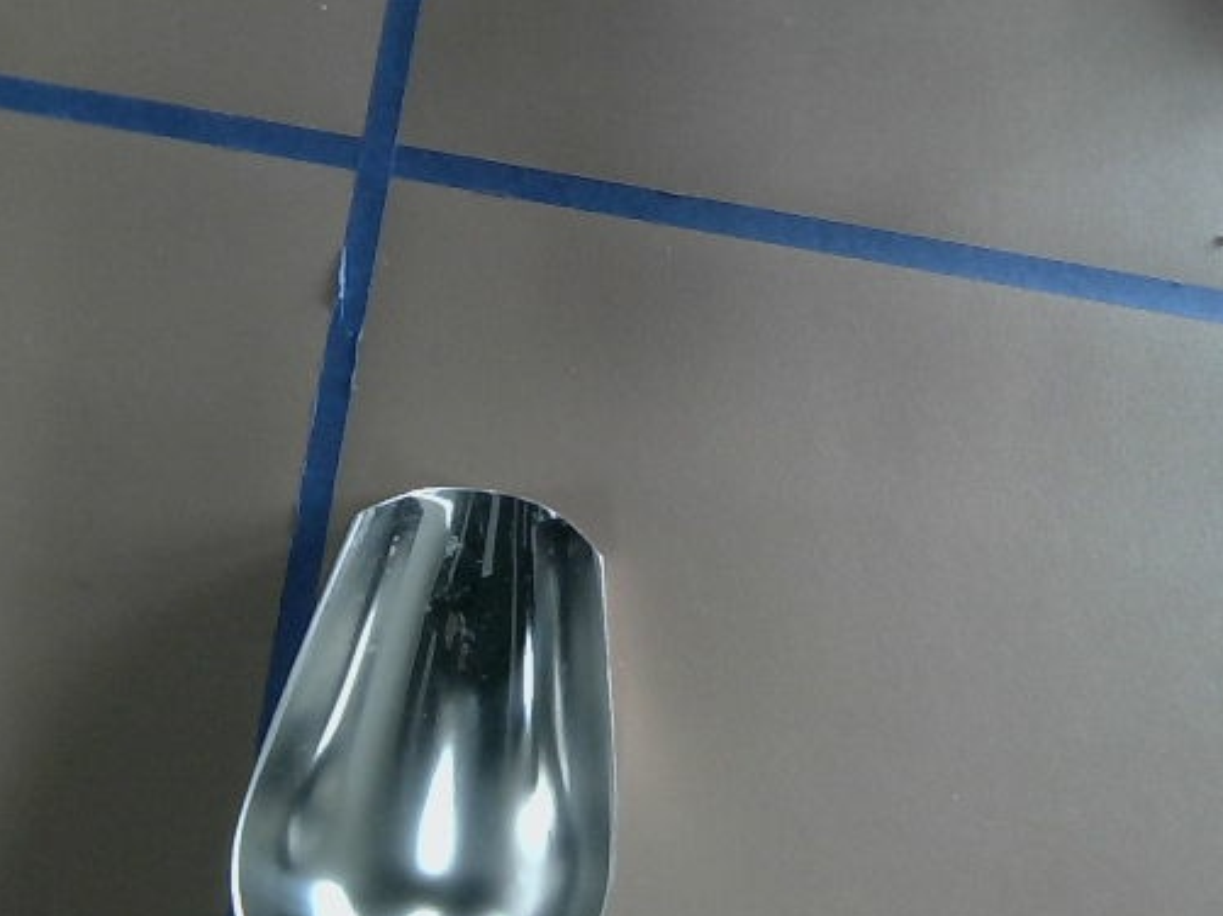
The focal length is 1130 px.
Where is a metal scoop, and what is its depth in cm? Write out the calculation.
Pixel: (434, 783)
Opposite edges: (252, 775), (612, 775)
Size in the image = 612 − 252 = 360 px
Real size ≈ 9.6 cm
Depth = focal length × real size ÷ size in the image = 1130 × 9.6 ÷ 360 = 30.1 cm
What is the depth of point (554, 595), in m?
0.316
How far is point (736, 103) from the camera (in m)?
0.343
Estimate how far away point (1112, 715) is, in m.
0.344
